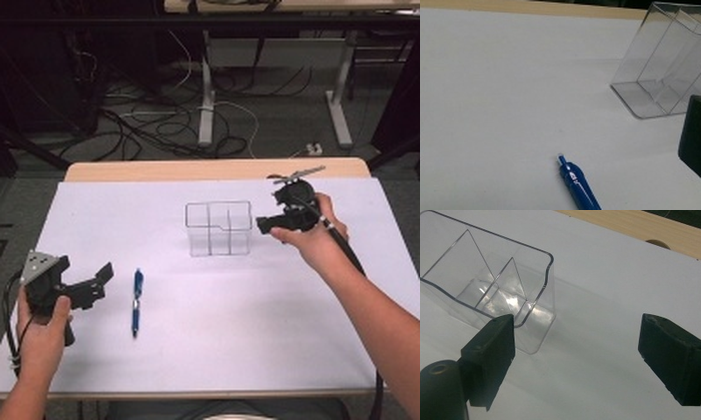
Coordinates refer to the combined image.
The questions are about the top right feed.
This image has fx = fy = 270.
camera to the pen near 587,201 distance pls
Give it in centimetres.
19.8 cm
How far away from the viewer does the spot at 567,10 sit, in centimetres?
48.9 cm
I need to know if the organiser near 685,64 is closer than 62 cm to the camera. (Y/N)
Y
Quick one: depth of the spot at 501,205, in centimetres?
18.4 cm
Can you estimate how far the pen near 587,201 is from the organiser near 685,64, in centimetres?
15.2 cm
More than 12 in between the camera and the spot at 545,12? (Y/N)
Y
